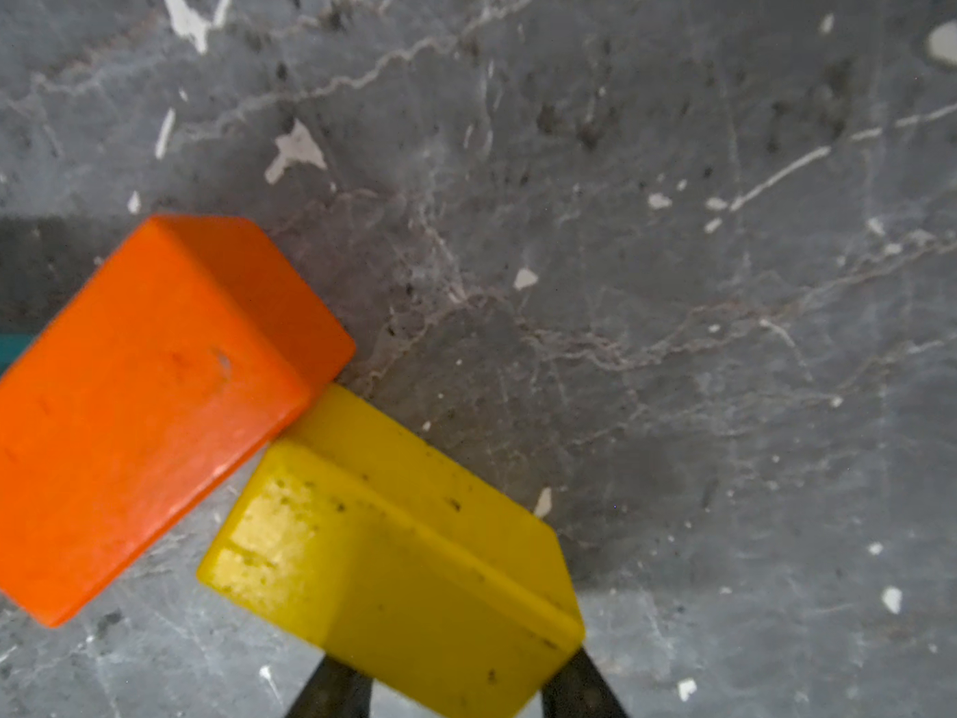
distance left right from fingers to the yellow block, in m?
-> 0.012 m left
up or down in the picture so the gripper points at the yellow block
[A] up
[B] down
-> [A]
